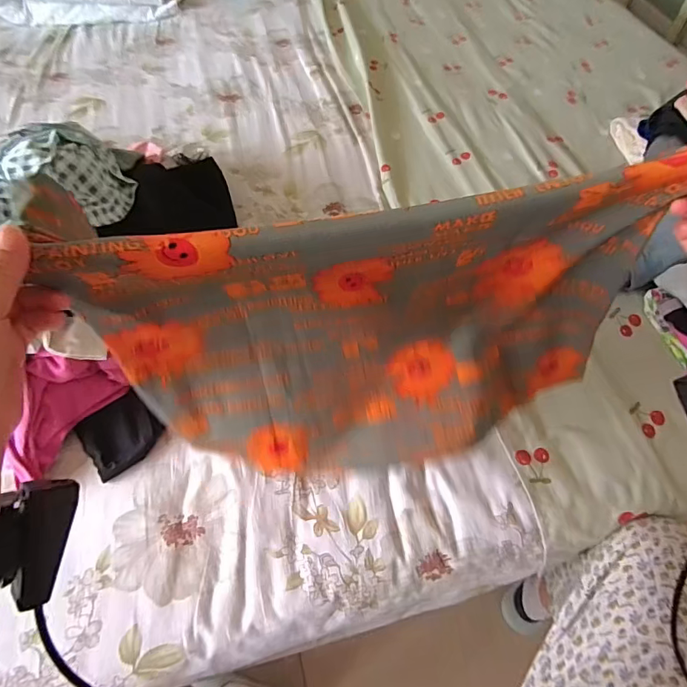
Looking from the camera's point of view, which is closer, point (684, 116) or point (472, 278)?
point (472, 278)

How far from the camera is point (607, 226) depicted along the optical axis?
371 mm

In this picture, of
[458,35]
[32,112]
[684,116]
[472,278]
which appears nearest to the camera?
[472,278]

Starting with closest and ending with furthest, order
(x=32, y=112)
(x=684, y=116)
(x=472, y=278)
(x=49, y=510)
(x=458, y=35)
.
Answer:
1. (x=49, y=510)
2. (x=472, y=278)
3. (x=684, y=116)
4. (x=32, y=112)
5. (x=458, y=35)

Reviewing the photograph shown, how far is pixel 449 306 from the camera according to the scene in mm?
467

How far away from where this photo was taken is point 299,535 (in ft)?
1.777

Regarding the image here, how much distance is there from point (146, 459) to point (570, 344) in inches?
21.28

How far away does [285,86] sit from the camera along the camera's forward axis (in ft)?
3.302

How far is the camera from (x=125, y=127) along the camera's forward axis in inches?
37.90

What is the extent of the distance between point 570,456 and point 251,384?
41.2 centimetres

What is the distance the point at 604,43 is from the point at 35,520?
1.402 metres

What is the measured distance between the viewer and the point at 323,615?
52.2cm

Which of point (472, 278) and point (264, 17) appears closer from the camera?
point (472, 278)

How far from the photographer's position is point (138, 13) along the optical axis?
46.91 inches

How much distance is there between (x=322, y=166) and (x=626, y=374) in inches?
25.15

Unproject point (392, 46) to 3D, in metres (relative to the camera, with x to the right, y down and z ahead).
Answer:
(0.121, -0.731, 1.097)

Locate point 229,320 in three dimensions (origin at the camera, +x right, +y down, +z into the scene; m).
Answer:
(-0.105, -0.022, 0.426)

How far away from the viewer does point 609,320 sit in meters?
0.667

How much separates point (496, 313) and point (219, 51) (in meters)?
1.043

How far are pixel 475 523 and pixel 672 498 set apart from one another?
0.253 m

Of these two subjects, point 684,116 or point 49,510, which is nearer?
point 49,510

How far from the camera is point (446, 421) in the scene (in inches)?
20.14

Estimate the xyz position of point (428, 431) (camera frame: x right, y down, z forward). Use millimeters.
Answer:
(97, 98, 515)
